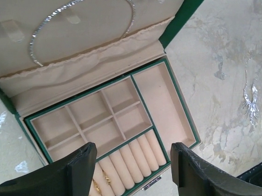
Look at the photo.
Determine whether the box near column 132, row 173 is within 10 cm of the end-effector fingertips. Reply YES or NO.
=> NO
